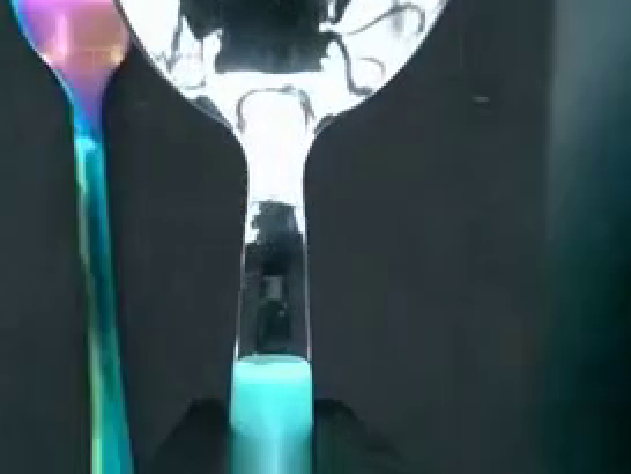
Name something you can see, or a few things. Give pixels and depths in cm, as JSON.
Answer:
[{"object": "black napkin", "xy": [481, 232], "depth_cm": 17.0}, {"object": "fork", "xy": [68, 24], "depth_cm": 13.7}]

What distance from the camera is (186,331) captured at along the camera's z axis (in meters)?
0.15

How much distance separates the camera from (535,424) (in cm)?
17.7

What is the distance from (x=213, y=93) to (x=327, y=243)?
0.07 m

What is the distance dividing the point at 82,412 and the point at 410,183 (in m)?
0.08

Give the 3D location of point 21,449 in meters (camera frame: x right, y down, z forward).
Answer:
(-0.059, 0.043, 0.141)

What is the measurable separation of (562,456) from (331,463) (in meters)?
0.11

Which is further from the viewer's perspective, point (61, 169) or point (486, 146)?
point (486, 146)

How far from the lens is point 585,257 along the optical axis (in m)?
0.18

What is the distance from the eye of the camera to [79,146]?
0.14 meters

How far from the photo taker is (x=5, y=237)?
5.47 inches

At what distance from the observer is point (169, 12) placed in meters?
0.09

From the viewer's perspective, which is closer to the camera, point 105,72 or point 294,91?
point 294,91

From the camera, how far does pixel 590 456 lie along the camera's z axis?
0.18 meters

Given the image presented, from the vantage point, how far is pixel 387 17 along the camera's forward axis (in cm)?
9.1

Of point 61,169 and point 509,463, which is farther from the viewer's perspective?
point 509,463

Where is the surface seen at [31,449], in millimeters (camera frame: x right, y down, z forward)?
(-57, 43, 142)
